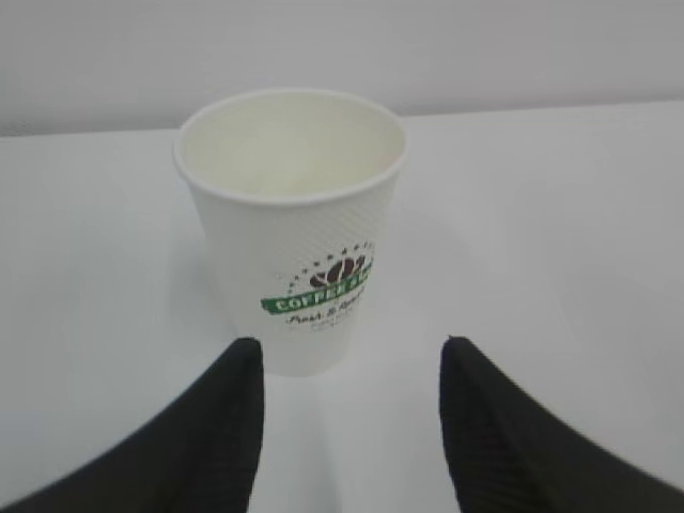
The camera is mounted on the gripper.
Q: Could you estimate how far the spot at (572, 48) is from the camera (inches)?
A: ~19.8 inches.
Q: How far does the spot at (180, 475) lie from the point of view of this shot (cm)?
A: ~7.1 centimetres.
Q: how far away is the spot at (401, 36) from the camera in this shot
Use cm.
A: ~45.9 centimetres.
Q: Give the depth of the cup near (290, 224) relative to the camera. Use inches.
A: ~7.1 inches.
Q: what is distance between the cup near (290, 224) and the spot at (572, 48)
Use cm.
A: ~43.5 centimetres.
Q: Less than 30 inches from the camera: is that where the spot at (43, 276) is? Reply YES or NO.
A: YES.
